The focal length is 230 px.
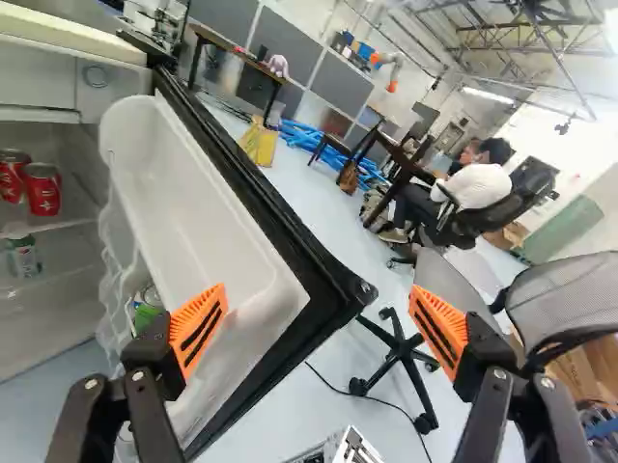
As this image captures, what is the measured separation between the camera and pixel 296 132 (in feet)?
11.264

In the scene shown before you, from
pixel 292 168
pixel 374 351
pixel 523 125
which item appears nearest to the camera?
pixel 374 351

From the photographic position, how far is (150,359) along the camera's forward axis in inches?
4.11

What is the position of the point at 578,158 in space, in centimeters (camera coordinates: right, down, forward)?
(535.2, -174.8, 458.8)

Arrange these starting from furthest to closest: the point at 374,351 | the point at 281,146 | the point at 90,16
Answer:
the point at 281,146 → the point at 374,351 → the point at 90,16

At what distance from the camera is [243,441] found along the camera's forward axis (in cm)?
70.5

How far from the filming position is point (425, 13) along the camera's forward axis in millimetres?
6089

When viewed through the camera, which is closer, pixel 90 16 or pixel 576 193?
pixel 90 16

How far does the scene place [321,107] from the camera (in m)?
3.479

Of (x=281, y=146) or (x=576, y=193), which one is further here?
(x=576, y=193)

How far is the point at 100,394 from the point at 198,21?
3512mm

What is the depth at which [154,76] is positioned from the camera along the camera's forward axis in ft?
1.153

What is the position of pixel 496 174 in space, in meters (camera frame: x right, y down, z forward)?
(1.256, -0.489, 1.621)

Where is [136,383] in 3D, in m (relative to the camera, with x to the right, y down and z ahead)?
(-0.080, 0.061, 0.099)

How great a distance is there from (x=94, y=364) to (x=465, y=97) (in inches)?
337.72

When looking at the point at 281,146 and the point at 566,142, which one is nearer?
the point at 281,146

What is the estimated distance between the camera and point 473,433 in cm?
8.2

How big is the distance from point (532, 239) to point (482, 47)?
16.812 ft

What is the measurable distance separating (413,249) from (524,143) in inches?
212.39

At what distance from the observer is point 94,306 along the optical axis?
73.1 centimetres

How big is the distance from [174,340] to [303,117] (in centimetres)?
394.4

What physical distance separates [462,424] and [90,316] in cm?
171.2

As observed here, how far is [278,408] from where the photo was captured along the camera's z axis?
0.827m
